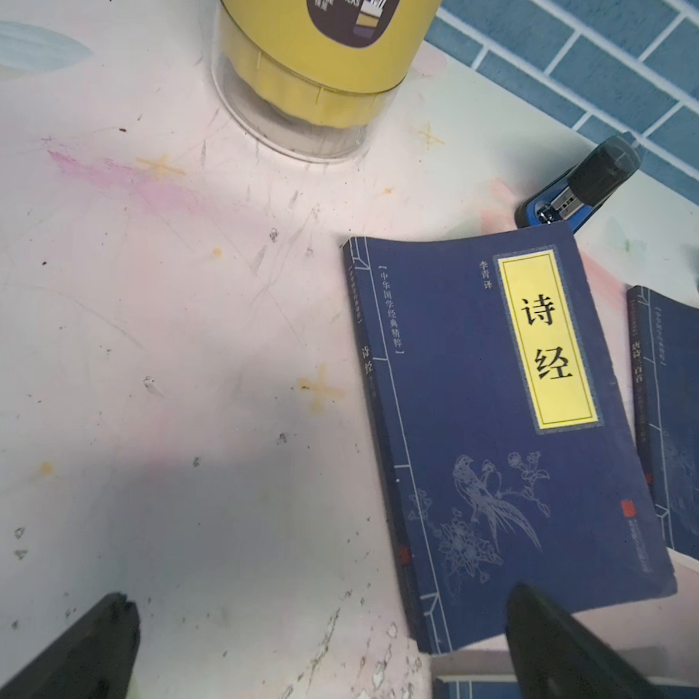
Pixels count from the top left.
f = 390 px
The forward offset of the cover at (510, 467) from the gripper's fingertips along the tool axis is 9 cm.
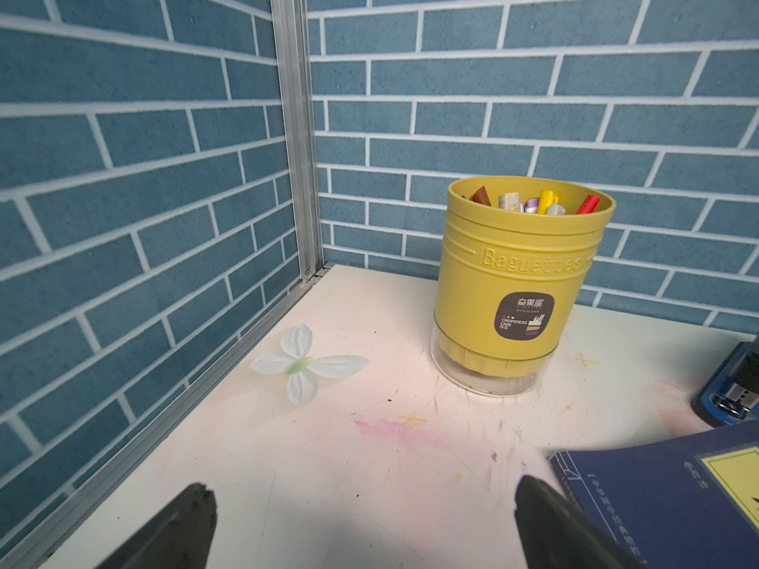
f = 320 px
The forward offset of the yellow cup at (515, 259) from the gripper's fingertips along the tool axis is 14 cm.
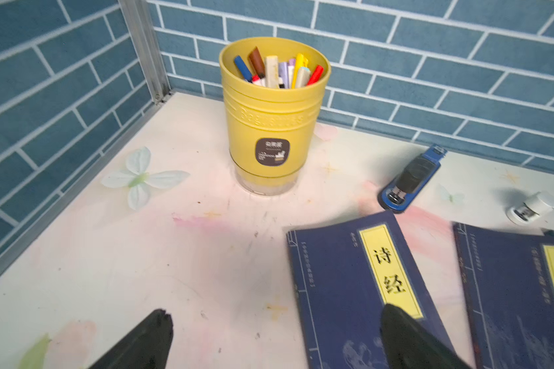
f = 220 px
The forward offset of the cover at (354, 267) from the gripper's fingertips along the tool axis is 12 cm.
